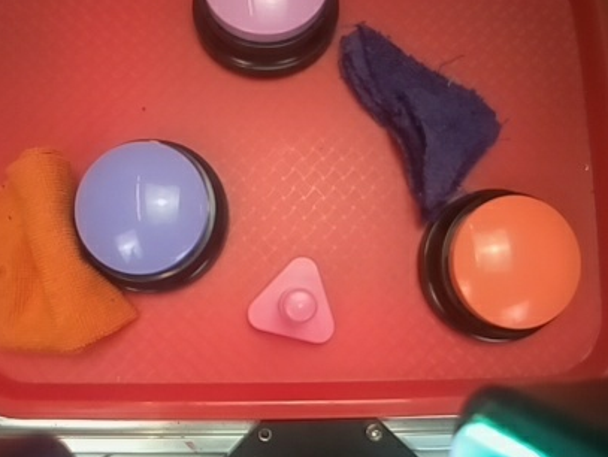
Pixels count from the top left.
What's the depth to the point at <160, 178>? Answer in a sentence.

The point at <160, 178> appears at a camera distance of 0.249 m.

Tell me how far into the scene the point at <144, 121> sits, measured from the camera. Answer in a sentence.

The distance from the camera to the point at <144, 121> is 0.295 m.

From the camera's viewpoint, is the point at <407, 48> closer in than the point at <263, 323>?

no

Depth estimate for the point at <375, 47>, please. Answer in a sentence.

The distance from the camera to the point at <375, 47> comes out to 0.294 m.

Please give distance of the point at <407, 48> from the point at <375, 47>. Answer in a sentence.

The direct distance between the point at <407, 48> and the point at <375, 47> works out to 0.030 m.

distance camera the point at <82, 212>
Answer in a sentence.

The estimated depth of the point at <82, 212> from the camera is 0.247 m.

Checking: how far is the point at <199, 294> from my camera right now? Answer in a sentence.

The point at <199, 294> appears at a camera distance of 0.277 m.

